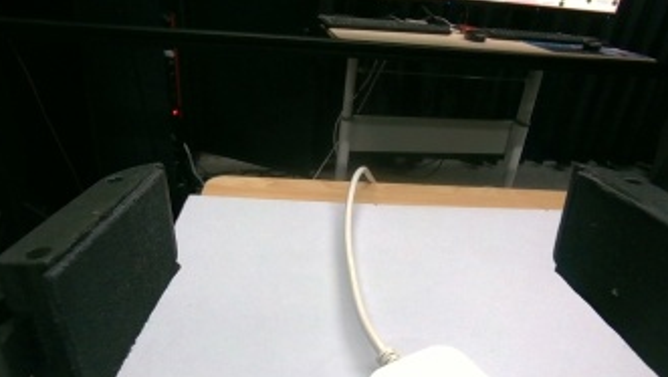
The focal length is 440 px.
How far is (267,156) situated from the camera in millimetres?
2183

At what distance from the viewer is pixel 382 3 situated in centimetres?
180.4

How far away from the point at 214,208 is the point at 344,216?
138mm

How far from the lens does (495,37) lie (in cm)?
155.8

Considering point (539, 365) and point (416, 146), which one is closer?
point (539, 365)

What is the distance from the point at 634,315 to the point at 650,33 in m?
2.923

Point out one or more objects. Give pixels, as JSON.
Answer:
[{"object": "cable", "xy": [352, 255]}]

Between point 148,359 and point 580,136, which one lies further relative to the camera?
point 580,136

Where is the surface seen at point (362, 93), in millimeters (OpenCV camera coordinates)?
(148, -497, 2323)

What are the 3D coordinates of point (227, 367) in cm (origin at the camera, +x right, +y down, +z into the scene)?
(-6.7, 11.3, 27.2)

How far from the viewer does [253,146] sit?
2.167m

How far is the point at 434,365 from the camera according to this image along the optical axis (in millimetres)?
248

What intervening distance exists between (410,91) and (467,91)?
11.93 inches

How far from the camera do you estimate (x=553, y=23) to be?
2031mm

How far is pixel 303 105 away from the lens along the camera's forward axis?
2.083 metres

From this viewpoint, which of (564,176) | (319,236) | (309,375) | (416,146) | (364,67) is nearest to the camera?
(309,375)

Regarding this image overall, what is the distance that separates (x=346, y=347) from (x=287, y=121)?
187.8 centimetres

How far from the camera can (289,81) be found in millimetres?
2039
